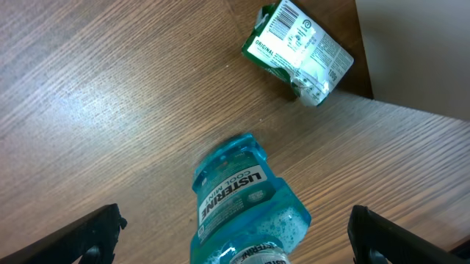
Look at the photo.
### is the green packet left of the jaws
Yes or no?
No.

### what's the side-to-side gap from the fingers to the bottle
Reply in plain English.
From here, 3 mm to the right.

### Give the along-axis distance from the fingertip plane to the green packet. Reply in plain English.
138 mm along the approach axis.

